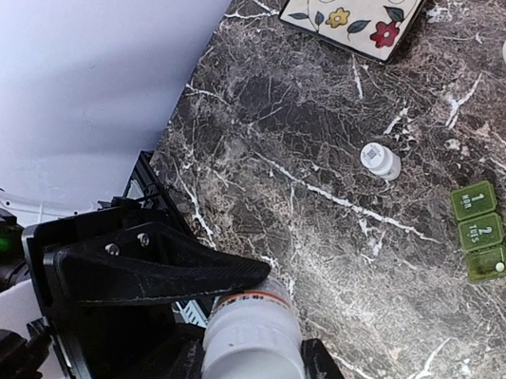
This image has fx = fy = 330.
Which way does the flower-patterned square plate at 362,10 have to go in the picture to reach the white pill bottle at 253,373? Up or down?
down
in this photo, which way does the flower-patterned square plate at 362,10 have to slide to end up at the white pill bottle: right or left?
left
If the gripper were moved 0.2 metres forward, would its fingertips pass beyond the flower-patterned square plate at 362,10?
No
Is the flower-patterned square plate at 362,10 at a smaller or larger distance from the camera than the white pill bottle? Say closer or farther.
farther
